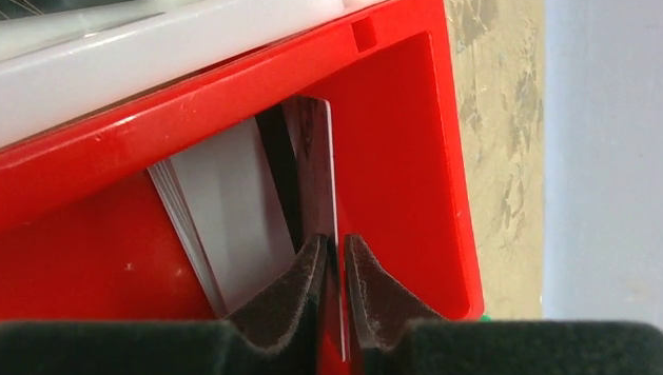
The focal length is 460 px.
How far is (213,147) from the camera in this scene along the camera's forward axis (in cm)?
16.0

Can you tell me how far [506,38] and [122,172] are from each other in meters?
0.300

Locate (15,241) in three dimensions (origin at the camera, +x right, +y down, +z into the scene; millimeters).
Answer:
(-89, 15, 129)

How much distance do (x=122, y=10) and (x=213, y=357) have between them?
13.7 centimetres

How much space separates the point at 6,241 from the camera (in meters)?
0.127

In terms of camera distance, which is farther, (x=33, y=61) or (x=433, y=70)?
(x=433, y=70)

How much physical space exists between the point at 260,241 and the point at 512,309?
11.48 inches

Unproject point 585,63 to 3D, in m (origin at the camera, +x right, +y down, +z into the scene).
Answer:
(0.212, -0.103, 0.377)

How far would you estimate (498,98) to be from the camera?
1.039 ft

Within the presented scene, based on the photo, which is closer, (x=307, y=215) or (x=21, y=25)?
(x=21, y=25)

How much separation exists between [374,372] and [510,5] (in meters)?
0.323

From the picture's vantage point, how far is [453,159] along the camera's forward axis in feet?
0.477

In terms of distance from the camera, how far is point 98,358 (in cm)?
3.2

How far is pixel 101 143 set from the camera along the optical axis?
72 mm

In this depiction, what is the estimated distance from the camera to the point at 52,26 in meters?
0.127

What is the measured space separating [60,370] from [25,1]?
0.407 ft

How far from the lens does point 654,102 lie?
1.148ft

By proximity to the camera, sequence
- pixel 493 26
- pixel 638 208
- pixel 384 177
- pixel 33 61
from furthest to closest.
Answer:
pixel 638 208 → pixel 493 26 → pixel 384 177 → pixel 33 61

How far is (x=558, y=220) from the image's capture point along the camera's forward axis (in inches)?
17.10

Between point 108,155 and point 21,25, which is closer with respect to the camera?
point 108,155

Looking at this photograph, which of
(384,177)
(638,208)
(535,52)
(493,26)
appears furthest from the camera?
(638,208)

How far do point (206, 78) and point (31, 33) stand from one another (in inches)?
2.91

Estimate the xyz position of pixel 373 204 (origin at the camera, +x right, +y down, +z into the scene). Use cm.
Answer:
(1.6, 0.7, 17.6)
